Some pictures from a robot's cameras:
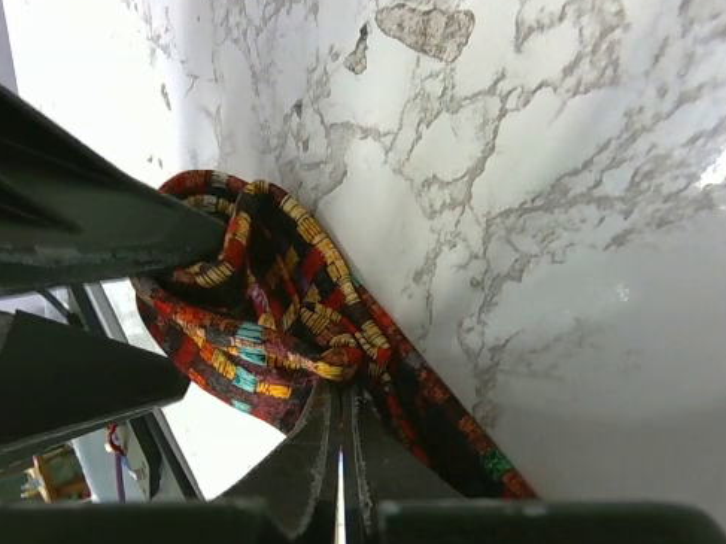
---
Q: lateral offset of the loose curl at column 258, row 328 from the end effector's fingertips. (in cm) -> With respect to the gripper tips, the lateral displacement of the loose curl at column 258, row 328 is 2 cm to the left.
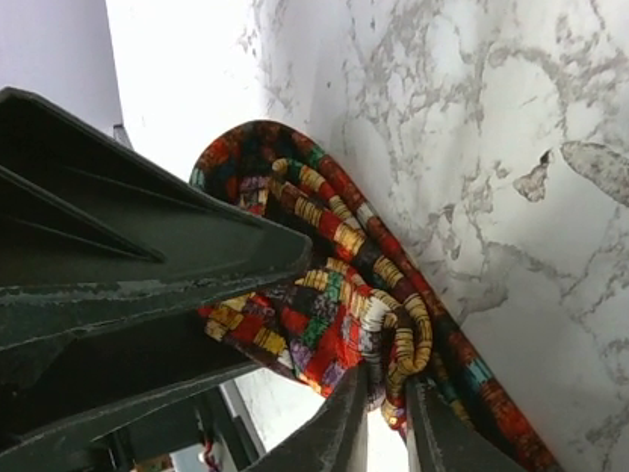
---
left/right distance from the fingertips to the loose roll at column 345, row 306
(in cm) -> To line the gripper up with the loose roll at column 345, row 306, it needs to move 1 cm to the left.
